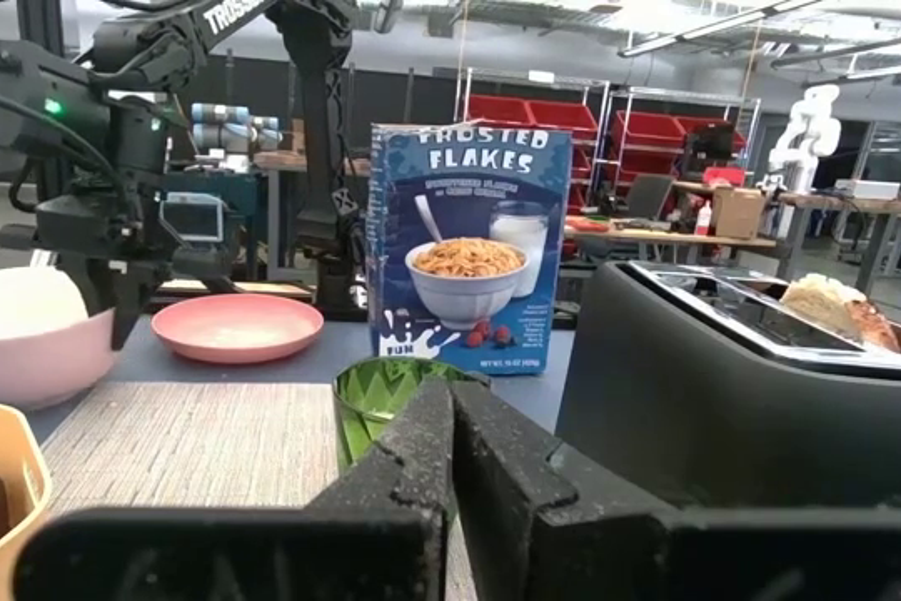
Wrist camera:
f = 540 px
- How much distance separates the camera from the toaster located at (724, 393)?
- Roughly 20.7 cm.
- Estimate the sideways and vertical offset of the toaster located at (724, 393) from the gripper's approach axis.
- The gripper should go 11.7 cm to the right and 4.9 cm down.
